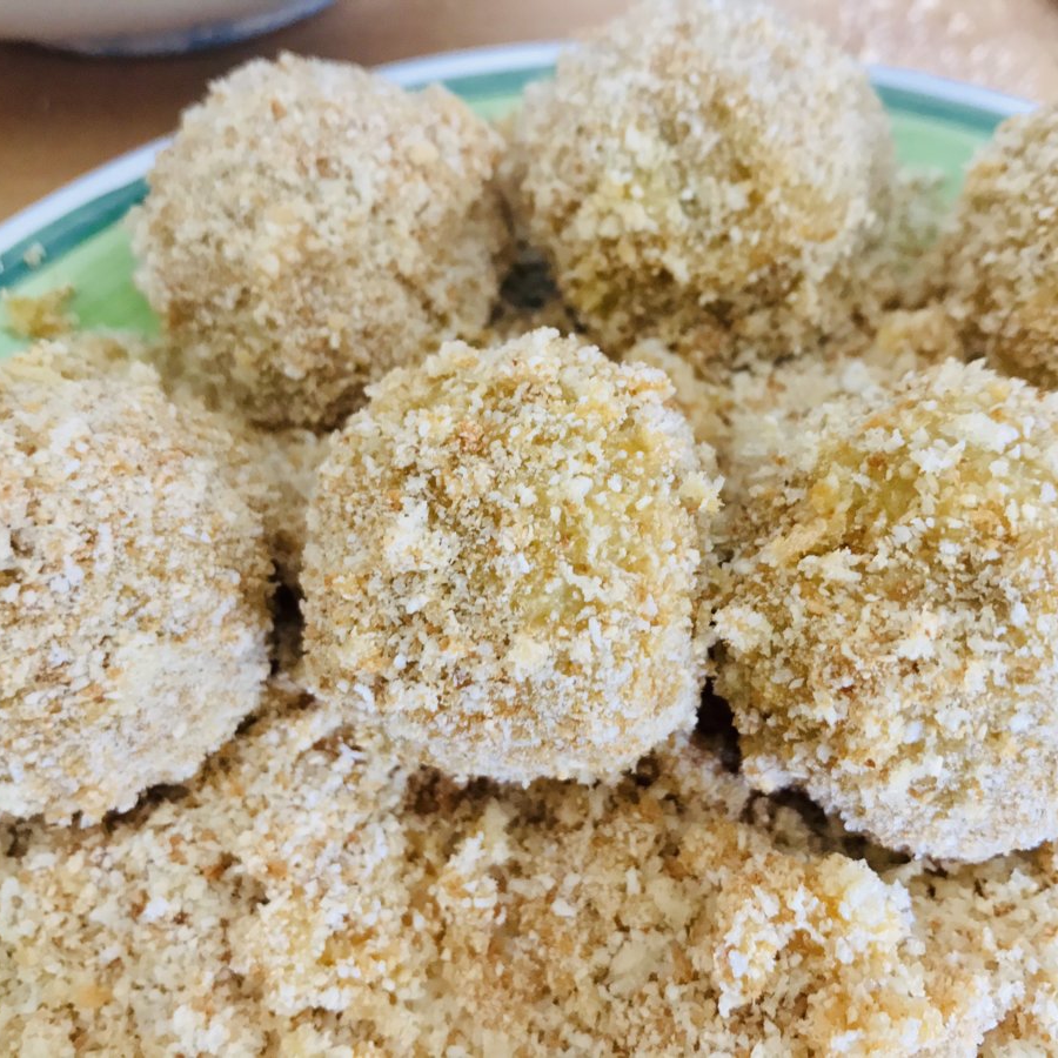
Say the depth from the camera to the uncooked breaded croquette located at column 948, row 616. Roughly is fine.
151 millimetres

